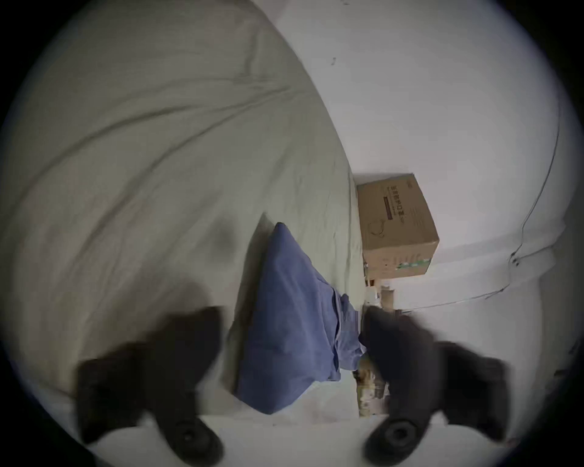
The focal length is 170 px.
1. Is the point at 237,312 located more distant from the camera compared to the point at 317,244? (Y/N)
N
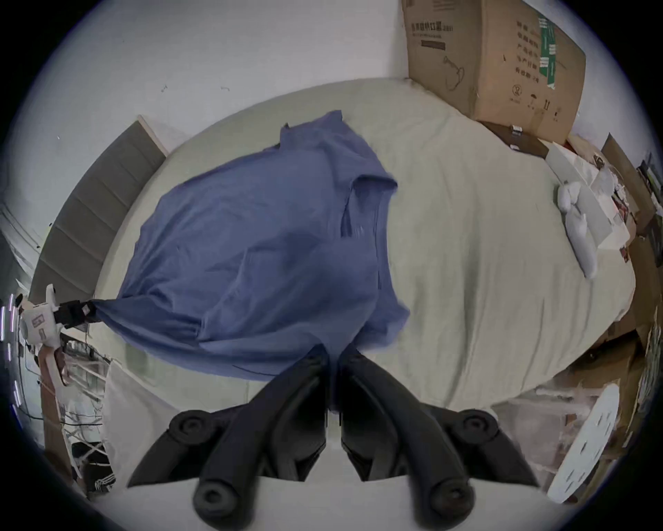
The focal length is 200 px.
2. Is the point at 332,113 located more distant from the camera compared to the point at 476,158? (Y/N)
Y
